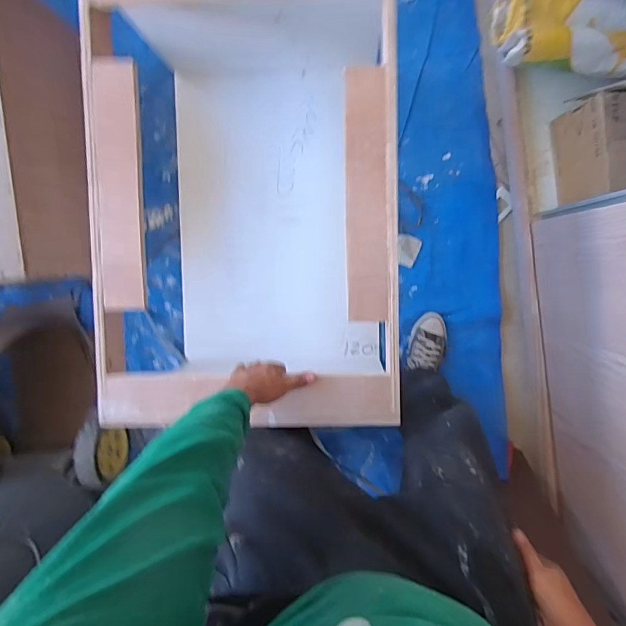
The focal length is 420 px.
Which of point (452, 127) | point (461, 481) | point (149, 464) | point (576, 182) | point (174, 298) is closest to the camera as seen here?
point (149, 464)

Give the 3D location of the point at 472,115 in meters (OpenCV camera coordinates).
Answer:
(0.456, -0.565, 1.155)

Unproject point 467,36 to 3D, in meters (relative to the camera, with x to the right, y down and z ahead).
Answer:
(0.436, -0.781, 1.129)

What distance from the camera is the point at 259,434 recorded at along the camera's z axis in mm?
787

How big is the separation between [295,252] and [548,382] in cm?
79.5

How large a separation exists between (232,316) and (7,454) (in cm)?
78.3

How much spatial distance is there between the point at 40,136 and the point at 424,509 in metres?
1.054

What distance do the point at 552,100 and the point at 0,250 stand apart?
1.342 meters

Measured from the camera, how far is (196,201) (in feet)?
4.087

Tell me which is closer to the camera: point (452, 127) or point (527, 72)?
point (527, 72)

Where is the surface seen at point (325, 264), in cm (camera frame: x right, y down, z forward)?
(3.8, -15.0, 126.0)

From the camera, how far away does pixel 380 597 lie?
0.408m

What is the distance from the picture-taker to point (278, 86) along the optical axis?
112.6cm

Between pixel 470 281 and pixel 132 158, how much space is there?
94.0cm

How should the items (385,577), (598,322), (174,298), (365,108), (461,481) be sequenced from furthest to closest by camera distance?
1. (174,298)
2. (598,322)
3. (365,108)
4. (461,481)
5. (385,577)

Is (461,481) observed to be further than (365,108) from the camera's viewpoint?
No

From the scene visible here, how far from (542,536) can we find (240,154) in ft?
4.460

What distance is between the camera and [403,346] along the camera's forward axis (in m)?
1.248

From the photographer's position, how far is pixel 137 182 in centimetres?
78.0

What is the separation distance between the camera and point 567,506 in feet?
3.716

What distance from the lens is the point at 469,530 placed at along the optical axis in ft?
1.915

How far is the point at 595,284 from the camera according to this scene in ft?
2.748
